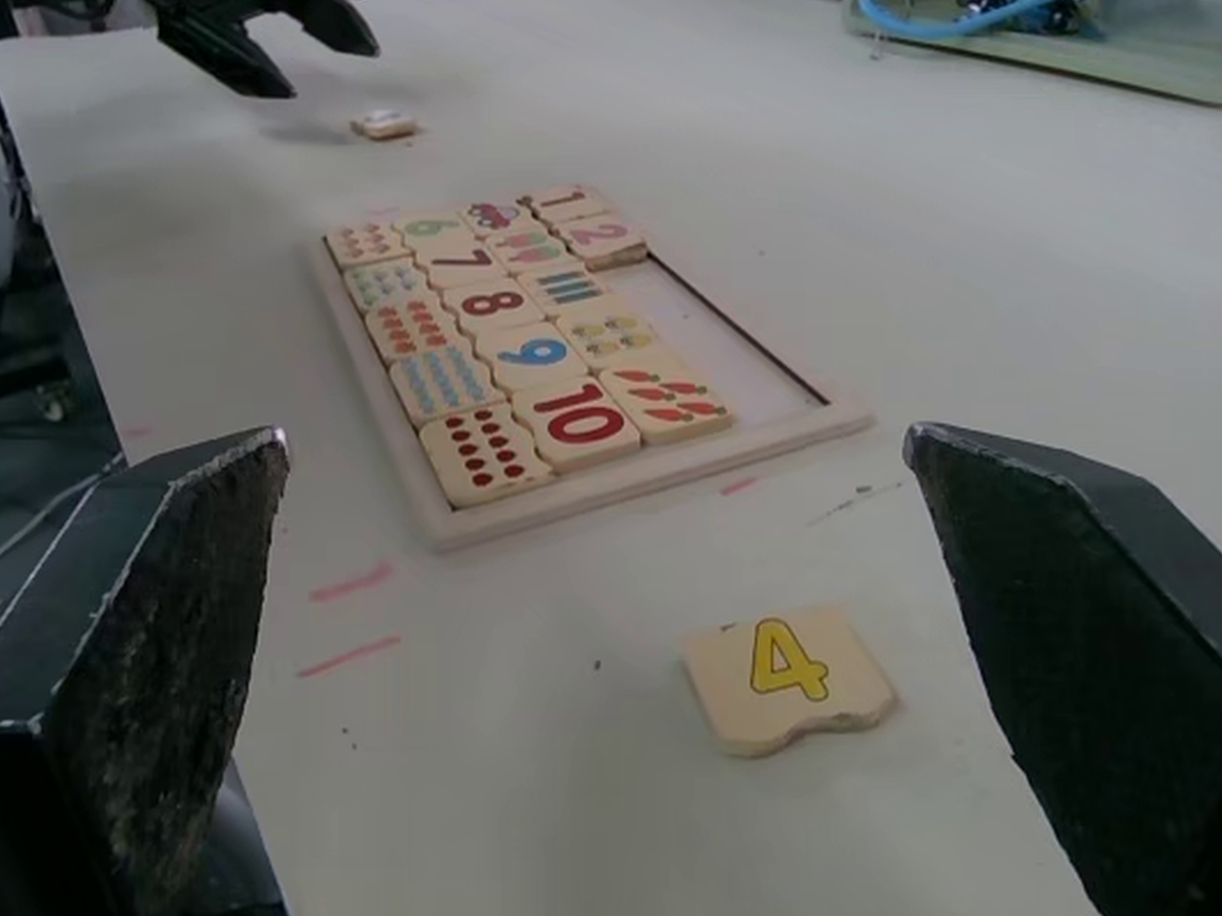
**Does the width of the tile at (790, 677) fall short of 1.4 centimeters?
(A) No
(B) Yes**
(A)

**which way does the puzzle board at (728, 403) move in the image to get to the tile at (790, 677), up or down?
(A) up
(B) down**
(B)

